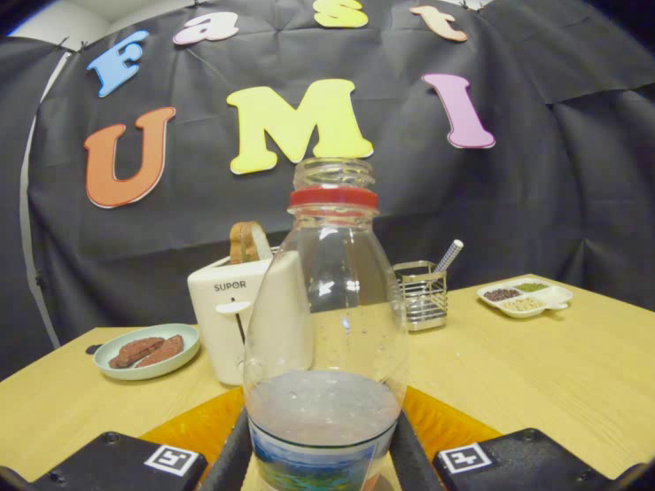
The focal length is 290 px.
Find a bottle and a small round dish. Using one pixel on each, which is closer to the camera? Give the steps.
Bottle: at (324, 343), depth ≈ 8.7 cm
Small round dish: at (167, 330), depth ≈ 47.1 cm
Depths: 8.7 < 47.1
Closer to the camera: bottle
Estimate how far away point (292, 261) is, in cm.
9.5
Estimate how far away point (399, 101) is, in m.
0.615
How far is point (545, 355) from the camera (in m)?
0.264
